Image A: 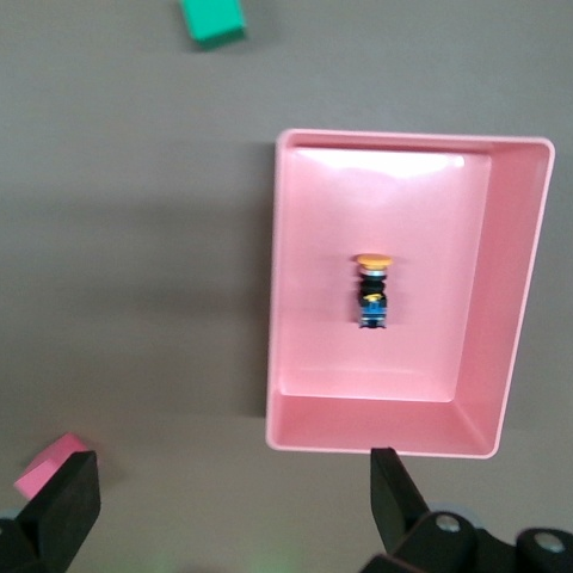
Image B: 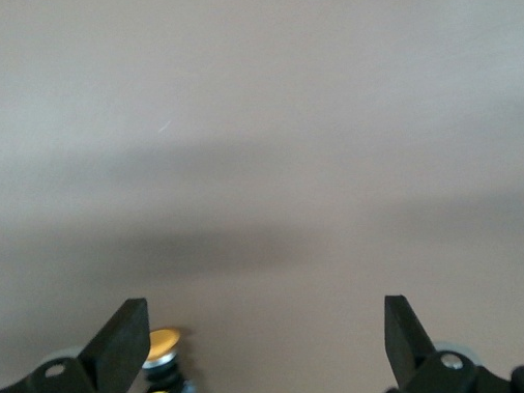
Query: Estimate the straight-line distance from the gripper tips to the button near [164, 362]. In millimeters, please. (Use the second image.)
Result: 231 millimetres
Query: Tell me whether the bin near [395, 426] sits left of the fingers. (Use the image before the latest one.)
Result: no
